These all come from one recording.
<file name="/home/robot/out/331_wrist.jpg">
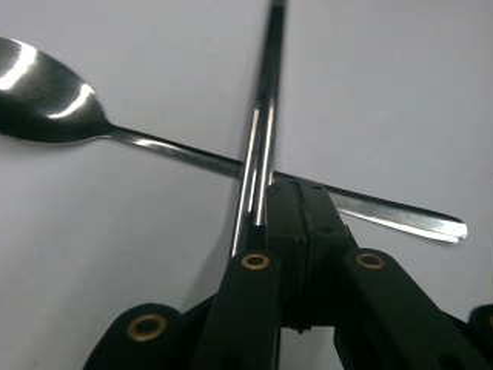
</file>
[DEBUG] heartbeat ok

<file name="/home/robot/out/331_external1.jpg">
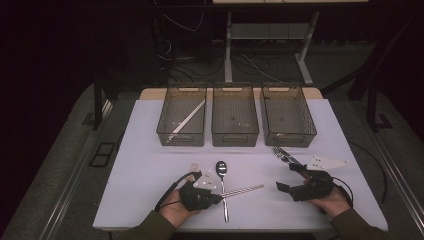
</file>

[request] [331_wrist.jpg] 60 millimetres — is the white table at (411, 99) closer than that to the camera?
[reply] no
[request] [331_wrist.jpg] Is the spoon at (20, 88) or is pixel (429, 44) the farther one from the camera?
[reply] pixel (429, 44)
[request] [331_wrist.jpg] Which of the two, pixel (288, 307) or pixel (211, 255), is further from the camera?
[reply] pixel (211, 255)
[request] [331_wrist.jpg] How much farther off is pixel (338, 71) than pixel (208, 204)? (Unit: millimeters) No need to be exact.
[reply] 28 millimetres
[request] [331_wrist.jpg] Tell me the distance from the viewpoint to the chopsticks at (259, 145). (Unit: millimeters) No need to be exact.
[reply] 126 millimetres
